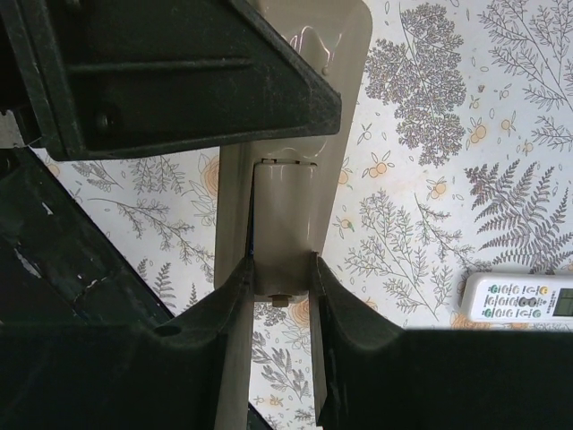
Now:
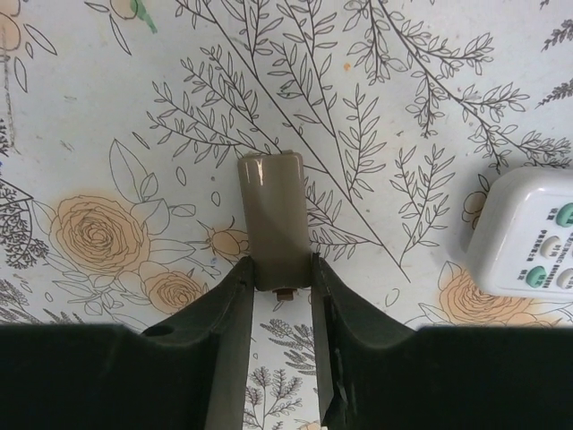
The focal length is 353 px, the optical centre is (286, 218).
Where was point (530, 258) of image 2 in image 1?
[484, 306]
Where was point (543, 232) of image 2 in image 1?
[487, 295]
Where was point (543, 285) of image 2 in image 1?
[491, 316]
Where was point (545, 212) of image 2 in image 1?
[487, 288]
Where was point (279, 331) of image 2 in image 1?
hidden
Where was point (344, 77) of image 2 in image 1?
[414, 244]
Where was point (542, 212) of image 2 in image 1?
[485, 288]
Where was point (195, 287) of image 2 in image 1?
hidden
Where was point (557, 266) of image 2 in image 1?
[494, 308]
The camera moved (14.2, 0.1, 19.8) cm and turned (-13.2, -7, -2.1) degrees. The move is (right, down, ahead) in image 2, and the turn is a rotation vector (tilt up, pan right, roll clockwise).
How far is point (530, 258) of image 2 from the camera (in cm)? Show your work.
Match in image 1: (484, 306)
Lens distortion: small
Without the rotation = (484, 306) rotated by (13.2, 7, 2.1) degrees = (535, 235)
Parallax in y = 235 - 258 = -23 px
Pixels from centre = 235 - 218 = 17 px
Depth = (focal length × move down - pixels from centre × move ahead) / parallax = (353 × 0.1 - 17 × 19.8) / (-23) = (35.3 - 336.6) / (-23) = -301.3 / (-23) = 13.1 cm
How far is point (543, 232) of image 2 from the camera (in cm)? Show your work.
Match in image 1: (487, 295)
Lens distortion: small
Without the rotation = (487, 295) rotated by (13.2, 7, 2.1) degrees = (541, 224)
Parallax in y = 224 - 232 = -8 px, too small to triangulate
Estimated depth ≈ 11.8 cm
